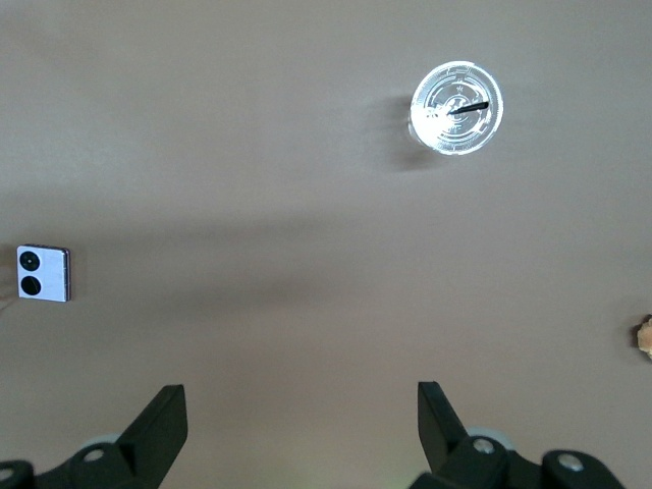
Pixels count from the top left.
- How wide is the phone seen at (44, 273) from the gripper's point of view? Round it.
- Approximately 8 cm.
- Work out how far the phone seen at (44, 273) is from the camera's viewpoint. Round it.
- Approximately 61 cm.
